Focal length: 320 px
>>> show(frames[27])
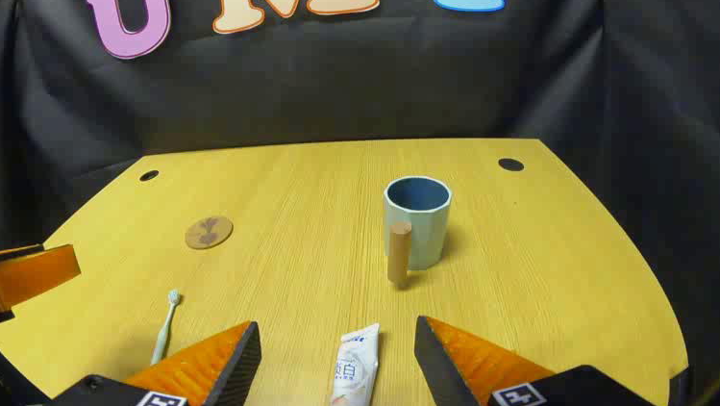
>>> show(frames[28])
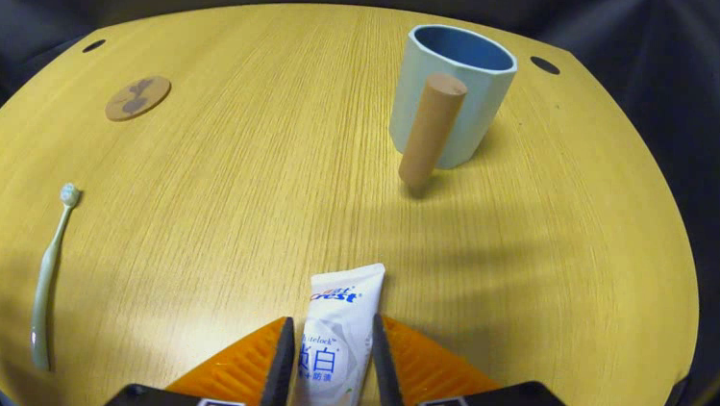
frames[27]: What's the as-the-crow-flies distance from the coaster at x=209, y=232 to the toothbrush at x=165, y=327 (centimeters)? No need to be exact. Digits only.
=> 20
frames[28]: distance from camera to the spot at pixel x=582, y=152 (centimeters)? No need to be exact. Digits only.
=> 27
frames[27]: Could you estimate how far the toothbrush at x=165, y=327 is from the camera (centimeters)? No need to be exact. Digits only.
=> 27
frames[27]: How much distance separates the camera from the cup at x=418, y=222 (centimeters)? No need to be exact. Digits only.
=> 32
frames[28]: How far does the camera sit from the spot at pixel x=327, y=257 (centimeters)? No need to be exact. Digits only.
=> 18
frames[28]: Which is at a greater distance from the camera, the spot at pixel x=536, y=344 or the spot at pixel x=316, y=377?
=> spot at pixel x=536, y=344
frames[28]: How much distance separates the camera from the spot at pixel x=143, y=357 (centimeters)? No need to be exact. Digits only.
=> 13
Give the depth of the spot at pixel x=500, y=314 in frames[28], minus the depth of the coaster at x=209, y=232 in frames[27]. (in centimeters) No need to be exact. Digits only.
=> -27
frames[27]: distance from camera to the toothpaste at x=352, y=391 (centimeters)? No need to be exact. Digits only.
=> 20
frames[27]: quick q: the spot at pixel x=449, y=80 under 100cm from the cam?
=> Yes.
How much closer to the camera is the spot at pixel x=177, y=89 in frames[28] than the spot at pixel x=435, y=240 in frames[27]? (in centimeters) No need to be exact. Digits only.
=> 8
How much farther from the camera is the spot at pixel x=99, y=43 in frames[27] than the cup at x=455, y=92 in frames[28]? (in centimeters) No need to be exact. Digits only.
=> 36
